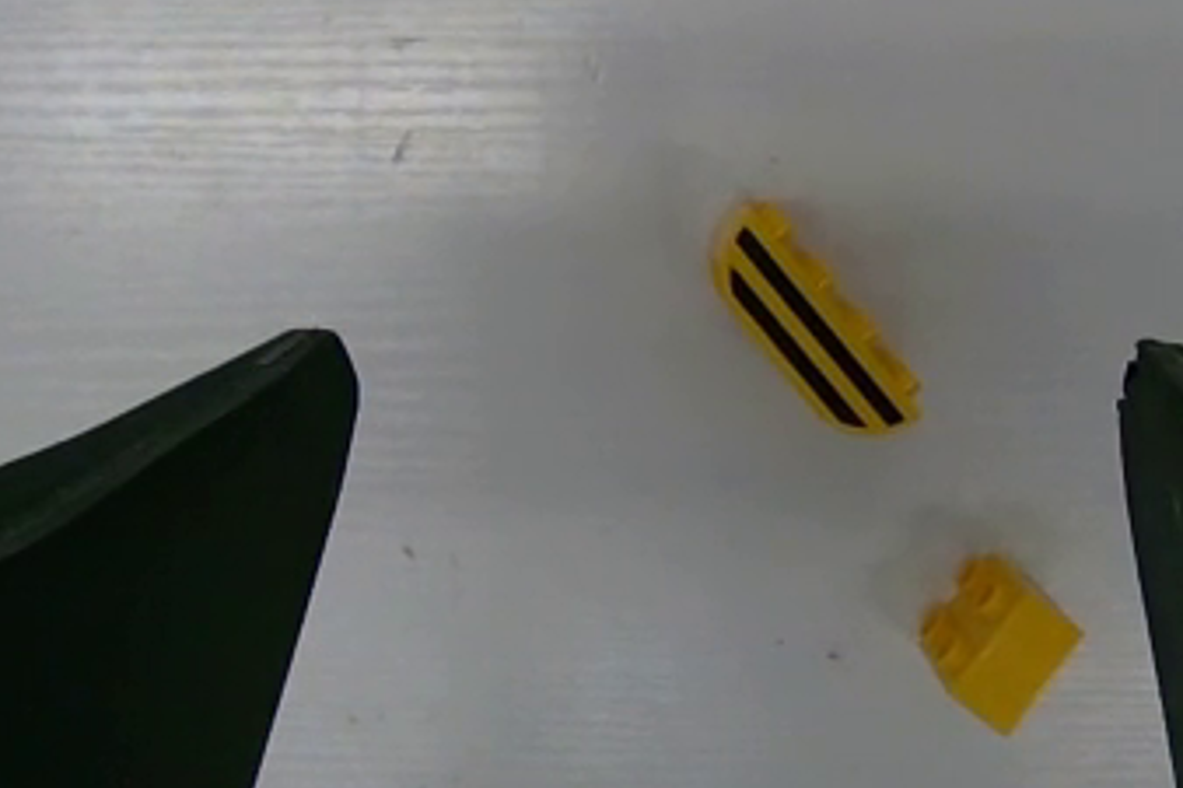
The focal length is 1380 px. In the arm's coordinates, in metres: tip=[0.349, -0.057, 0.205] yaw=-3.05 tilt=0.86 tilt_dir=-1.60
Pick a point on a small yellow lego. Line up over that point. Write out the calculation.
Small yellow lego: pixel (999, 639)
Where the gripper would land: (640, 261)
Gap right in the picture ≈ 0.083 m
Gap up in the picture ≈ -0.089 m
Picture right, in the arm's axes = (cos(yaw), sin(yaw)) = (cos(-3.05), sin(-3.05)) = (-0.996, -0.091)
Picture up, in the arm's axes = (-sin(yaw), cos(yaw)) = (0.091, -0.996)
Move = gap right × picture right + gap up × picture up = 0.083 × (-0.996, -0.091) + (-0.089) × (0.091, -0.996) = (-0.091, 0.081) m
New position = tip + move = (0.349, -0.057) + (-0.091, 0.081) = (0.258, 0.024) m
Distance to move = √((-0.091)² + 0.081²) = 0.122 m
Lined up already (within 0.02 m)? 0.122 ≥ 0.02, so no
